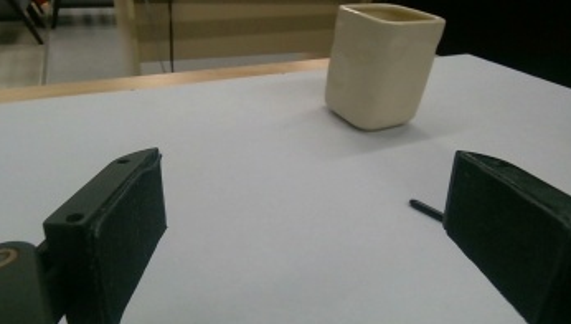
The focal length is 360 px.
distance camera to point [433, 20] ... 13in.
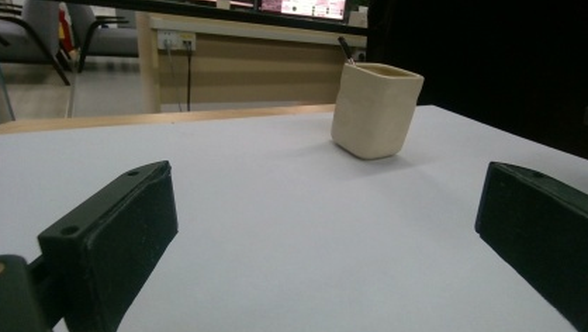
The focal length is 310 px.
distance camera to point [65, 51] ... 132in.
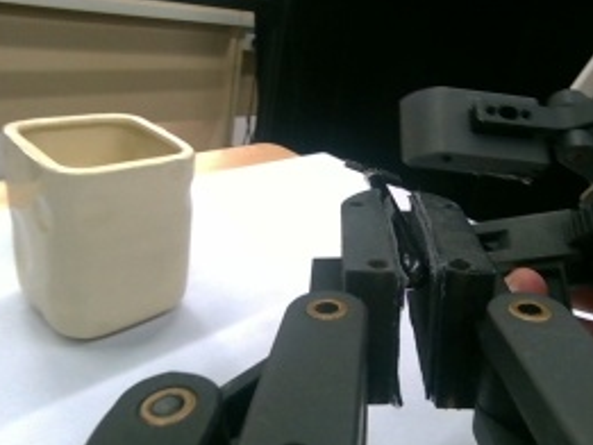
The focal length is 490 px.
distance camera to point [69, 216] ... 10in.
